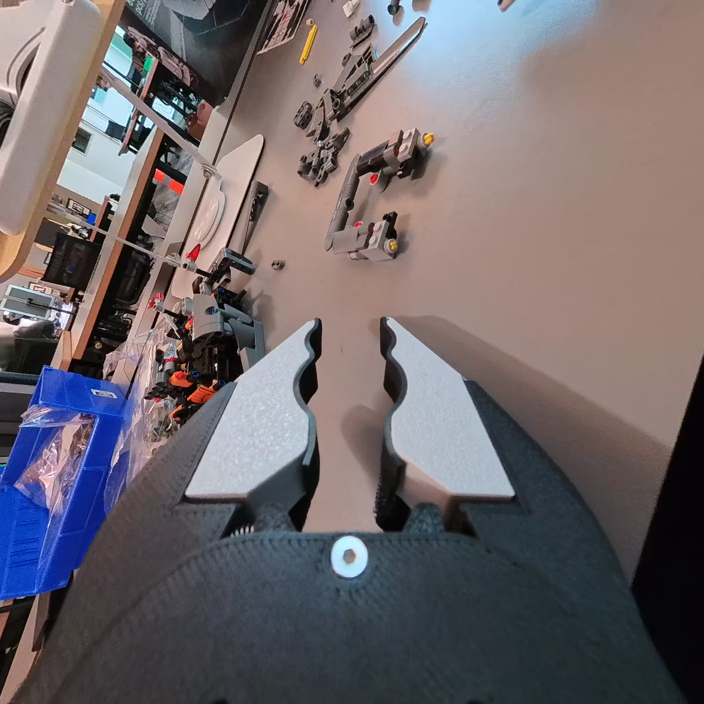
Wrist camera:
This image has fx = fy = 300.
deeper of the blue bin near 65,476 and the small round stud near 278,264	The blue bin
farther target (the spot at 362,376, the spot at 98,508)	The spot at 98,508
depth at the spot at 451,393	8.9 cm
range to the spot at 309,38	33.4 cm
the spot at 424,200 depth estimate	16.5 cm
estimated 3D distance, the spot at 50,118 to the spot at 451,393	40.4 cm
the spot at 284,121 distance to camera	33.4 cm
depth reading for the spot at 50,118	25.9 cm
